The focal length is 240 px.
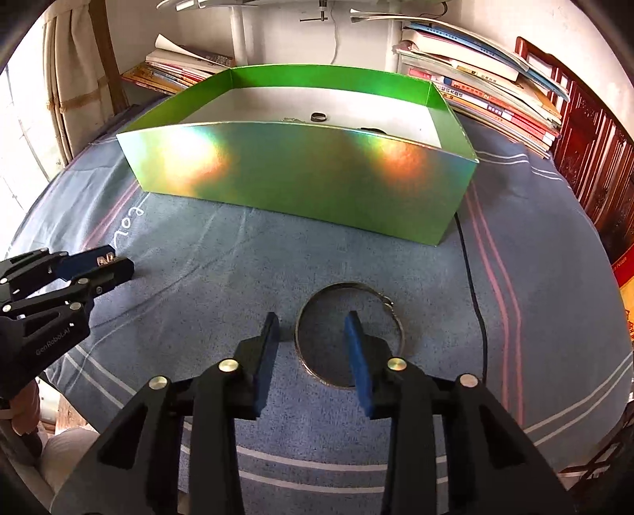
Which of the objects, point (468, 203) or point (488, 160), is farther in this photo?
point (488, 160)

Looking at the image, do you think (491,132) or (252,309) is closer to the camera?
(252,309)

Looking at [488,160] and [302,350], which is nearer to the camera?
[302,350]

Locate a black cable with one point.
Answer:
[470,277]

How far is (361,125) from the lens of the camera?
27.3 centimetres

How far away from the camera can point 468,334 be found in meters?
0.120

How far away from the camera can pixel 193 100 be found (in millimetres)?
220

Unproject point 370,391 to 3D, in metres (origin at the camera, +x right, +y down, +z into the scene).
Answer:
(0.018, 0.042, 0.068)

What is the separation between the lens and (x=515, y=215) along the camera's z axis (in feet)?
0.586

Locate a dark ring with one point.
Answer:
(319, 117)

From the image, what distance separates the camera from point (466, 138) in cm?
11.3

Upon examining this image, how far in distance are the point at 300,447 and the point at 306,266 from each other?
0.346 ft

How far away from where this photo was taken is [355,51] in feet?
1.370

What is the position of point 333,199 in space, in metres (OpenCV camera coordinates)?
(0.013, -0.036, 0.151)

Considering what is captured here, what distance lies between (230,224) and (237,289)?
0.184 ft

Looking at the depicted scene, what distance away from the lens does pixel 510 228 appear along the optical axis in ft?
0.556

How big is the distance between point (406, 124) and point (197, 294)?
29.8cm

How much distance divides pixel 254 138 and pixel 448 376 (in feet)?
0.570

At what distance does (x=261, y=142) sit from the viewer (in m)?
0.128
